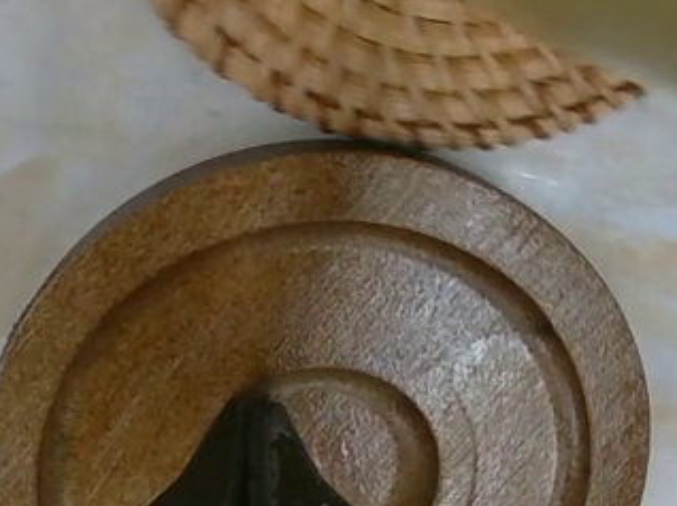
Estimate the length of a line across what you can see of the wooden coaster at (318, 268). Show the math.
Real size: about 10.1 cm
Opposite edges: (5, 351), (643, 385)
Apparent size = sqrt((643 - 5)^2 + (385 - 351)^2) = 639 px
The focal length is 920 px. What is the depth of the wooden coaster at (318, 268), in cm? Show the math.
Depth = focal length * real size / apparent size = 920 * 10.1 / 639 = 14.5 cm
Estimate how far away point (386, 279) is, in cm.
14.1
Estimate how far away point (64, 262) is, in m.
0.14
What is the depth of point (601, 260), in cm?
15.2
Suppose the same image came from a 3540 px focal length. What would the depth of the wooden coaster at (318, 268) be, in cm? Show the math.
Depth = focal length * real size / apparent size = 3540 * 10.1 / 639 = 56.0 cm
